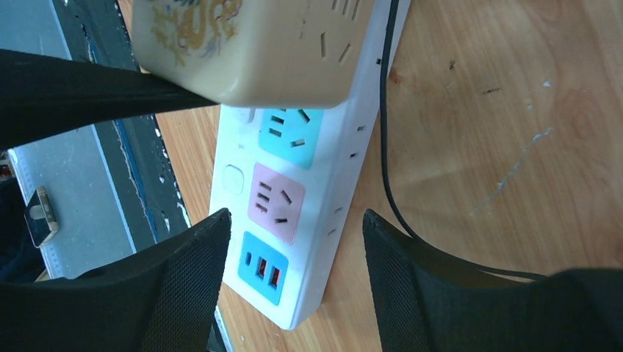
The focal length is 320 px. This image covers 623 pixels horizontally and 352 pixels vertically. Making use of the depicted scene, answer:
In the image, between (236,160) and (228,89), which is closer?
(228,89)

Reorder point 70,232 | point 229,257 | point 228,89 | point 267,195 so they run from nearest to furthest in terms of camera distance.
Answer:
point 228,89, point 267,195, point 229,257, point 70,232

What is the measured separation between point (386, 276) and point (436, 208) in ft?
0.185

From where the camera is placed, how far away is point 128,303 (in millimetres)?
65

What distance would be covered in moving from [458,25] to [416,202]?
7.7cm

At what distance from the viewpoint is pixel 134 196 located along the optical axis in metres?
0.324

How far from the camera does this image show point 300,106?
106mm

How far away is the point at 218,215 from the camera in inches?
5.19

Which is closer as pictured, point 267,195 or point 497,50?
point 497,50

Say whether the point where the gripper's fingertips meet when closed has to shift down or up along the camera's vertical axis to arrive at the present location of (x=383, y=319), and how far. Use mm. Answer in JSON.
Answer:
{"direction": "down", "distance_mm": 30}

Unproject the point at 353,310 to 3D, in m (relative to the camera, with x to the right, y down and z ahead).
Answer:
(0.026, 0.079, 0.183)

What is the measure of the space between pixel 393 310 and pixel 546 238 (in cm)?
7.3

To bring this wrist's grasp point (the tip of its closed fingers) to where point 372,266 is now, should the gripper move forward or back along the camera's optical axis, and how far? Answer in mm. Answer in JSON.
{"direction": "back", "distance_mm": 24}

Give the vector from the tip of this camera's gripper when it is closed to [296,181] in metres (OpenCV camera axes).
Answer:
(0.000, -0.016, 0.001)

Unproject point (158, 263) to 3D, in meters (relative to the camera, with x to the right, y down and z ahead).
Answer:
(-0.039, 0.023, 0.082)

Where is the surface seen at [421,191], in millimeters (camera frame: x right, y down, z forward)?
(52, 8, 146)

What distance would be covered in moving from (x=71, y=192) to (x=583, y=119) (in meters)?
0.546

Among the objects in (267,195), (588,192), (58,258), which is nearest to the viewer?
(588,192)

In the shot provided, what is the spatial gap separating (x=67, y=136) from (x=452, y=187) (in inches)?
18.44

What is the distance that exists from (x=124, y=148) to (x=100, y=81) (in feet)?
0.847

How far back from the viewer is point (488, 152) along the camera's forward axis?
0.127 metres

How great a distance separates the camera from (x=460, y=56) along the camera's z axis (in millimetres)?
126

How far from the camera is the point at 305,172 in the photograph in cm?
14.6

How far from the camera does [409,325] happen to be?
0.080m

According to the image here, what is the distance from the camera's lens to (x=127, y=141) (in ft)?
1.024

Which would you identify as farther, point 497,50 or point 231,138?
point 231,138

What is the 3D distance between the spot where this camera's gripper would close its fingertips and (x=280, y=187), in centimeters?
1.7
